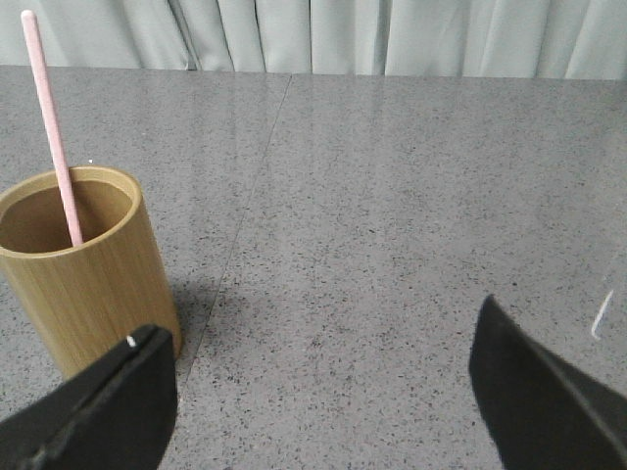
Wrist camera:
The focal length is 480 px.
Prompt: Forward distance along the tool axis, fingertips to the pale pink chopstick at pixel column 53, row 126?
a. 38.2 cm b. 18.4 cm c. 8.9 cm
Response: b. 18.4 cm

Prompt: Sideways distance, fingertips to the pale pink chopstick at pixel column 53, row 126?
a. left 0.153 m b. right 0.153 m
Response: a. left 0.153 m

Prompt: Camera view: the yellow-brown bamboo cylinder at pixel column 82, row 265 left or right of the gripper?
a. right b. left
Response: b. left

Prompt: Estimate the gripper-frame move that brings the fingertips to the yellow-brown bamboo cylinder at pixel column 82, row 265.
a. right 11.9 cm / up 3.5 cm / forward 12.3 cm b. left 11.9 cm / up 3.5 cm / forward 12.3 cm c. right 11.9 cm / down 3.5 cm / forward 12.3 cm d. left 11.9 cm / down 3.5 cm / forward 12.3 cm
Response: d. left 11.9 cm / down 3.5 cm / forward 12.3 cm

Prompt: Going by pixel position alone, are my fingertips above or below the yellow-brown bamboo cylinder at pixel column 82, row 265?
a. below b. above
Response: a. below

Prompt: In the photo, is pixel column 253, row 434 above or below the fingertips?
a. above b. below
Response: b. below

